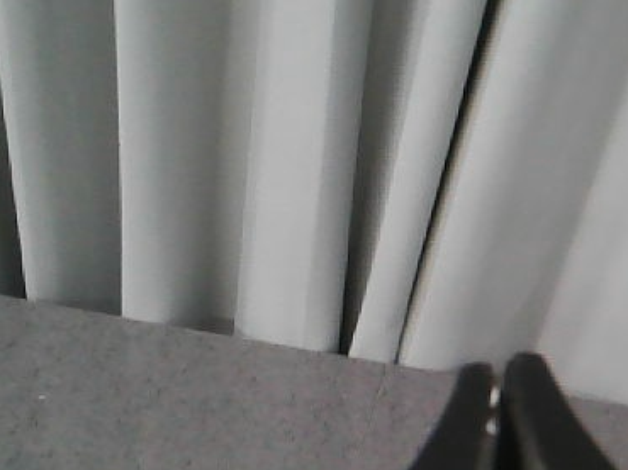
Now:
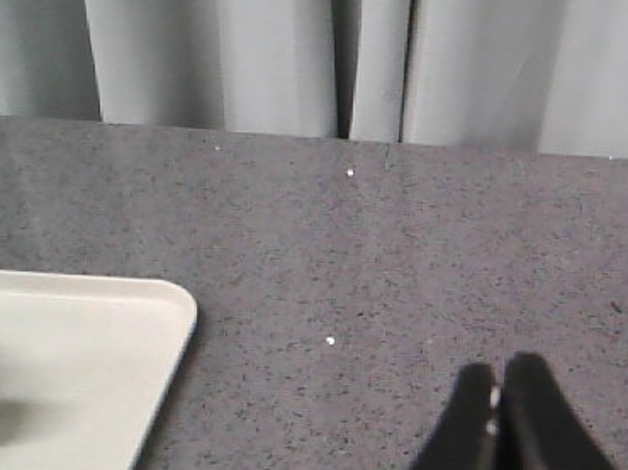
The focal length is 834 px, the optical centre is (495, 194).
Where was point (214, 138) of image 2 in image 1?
[222, 345]
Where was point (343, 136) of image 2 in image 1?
[343, 354]
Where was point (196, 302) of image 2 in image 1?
out of view
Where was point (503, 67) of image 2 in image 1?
[501, 304]
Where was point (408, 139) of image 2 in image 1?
[403, 365]
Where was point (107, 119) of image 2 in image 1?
[125, 314]
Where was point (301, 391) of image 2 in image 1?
out of view
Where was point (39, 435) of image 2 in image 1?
out of view
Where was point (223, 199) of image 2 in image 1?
[221, 423]
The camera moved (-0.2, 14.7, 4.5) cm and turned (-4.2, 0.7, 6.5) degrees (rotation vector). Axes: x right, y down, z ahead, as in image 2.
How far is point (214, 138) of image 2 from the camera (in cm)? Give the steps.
Match in image 1: (222, 345)
Lens distortion: small
Corrected for the turn = (222, 345) rotated by (4.2, -0.7, -6.5) degrees = (229, 313)
Shift in y = 313 − 138 = 175 px
Pixels from centre = 313 − 194 = 119 px
Depth = (focal length × move down − pixels from centre × move ahead) ÷ shift = (834 × 14.7 − 119 × 4.5) ÷ 175 = (12259.8 − 535.5) ÷ 175 = 11724.3 ÷ 175 = 67.0 cm
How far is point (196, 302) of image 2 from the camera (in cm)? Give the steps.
Match in image 1: out of view, so can't triangulate
Depth ≈ 51.2 cm
